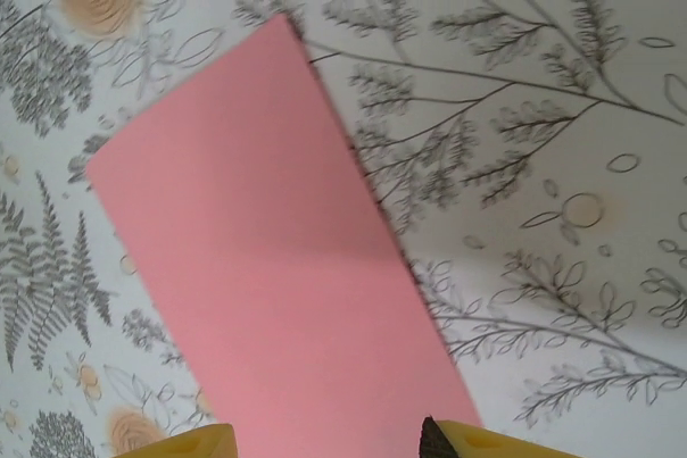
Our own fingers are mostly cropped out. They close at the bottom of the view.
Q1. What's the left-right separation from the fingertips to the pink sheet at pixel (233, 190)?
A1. left: 32mm

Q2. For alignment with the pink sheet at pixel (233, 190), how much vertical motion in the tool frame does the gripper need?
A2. up: 33mm

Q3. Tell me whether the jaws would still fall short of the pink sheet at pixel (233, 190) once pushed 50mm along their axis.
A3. yes

